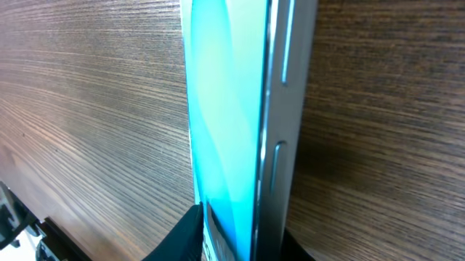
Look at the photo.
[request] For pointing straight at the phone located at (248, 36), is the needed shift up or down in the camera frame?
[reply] up
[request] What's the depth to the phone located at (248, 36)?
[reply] 0.061 m
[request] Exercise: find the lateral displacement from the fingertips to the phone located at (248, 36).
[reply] 0.005 m to the right
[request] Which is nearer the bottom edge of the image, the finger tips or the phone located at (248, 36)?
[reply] the finger tips
